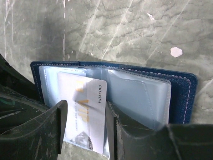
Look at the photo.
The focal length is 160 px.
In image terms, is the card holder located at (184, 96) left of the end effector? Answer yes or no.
No

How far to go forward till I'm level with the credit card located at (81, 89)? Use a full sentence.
The remaining forward travel before the fingers are even with the credit card located at (81, 89) is 1.1 cm.

